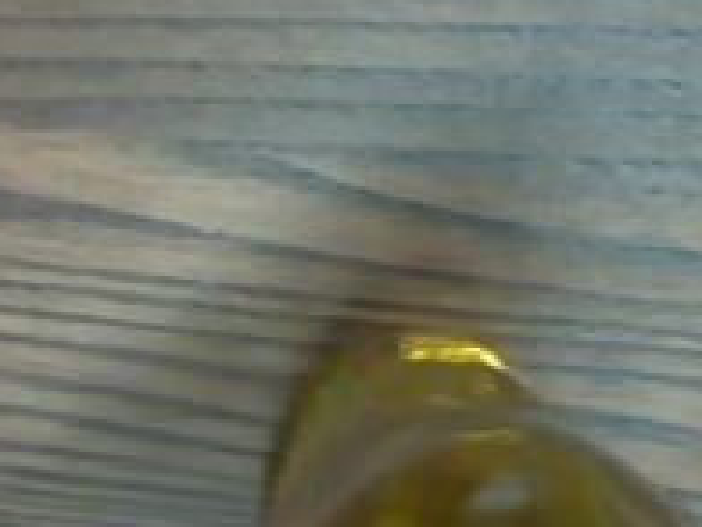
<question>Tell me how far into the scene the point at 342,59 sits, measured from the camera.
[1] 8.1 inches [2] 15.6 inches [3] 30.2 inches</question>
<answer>[1]</answer>
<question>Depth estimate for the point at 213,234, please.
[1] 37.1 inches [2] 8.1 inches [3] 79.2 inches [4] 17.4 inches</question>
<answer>[2]</answer>
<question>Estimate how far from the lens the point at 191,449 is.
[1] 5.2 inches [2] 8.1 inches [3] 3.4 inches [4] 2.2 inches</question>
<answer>[2]</answer>
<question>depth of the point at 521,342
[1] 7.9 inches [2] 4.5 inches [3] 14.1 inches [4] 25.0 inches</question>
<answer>[1]</answer>
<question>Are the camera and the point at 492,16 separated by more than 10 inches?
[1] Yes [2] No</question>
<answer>[2]</answer>
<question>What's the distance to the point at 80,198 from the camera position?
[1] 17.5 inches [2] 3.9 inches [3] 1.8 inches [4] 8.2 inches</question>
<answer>[4]</answer>
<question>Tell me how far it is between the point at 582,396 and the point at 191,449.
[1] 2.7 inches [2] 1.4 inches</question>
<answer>[1]</answer>
